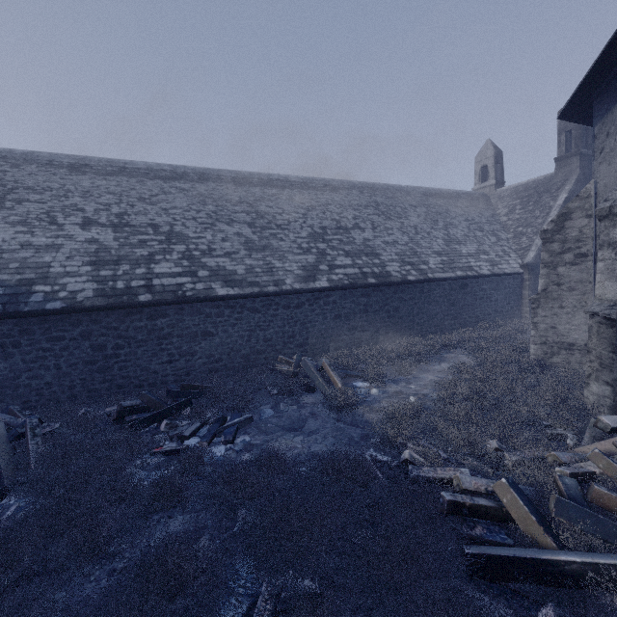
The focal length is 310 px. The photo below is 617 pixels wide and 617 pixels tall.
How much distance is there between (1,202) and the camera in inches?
394

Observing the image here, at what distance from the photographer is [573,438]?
206 inches

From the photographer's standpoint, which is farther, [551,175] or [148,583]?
[551,175]

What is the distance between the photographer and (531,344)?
30.3ft

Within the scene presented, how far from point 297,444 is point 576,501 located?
13.1 feet

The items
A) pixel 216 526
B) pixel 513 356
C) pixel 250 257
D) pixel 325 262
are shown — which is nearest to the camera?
pixel 216 526

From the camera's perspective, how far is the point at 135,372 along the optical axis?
880 centimetres

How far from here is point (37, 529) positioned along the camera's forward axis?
370cm

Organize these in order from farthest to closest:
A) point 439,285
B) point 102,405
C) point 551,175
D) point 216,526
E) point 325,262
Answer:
point 551,175 > point 439,285 > point 325,262 > point 102,405 > point 216,526

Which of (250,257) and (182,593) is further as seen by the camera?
(250,257)

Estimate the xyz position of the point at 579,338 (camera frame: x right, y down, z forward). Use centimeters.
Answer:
(743, 83, 845)

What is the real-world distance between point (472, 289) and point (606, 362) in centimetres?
988

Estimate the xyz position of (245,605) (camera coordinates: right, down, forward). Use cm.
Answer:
(-60, 285, 295)

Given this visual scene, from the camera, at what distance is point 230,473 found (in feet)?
15.2

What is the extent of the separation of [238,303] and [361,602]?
27.1ft

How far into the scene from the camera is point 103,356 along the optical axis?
8438 mm

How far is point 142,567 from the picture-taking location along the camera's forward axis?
130 inches

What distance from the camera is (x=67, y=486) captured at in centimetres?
439

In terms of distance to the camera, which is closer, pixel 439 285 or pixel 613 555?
pixel 613 555

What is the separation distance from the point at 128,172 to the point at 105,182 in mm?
1480

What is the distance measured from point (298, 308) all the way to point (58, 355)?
6891 millimetres

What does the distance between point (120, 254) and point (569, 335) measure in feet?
44.0

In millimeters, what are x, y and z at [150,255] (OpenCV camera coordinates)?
(-5093, -1698, 9969)
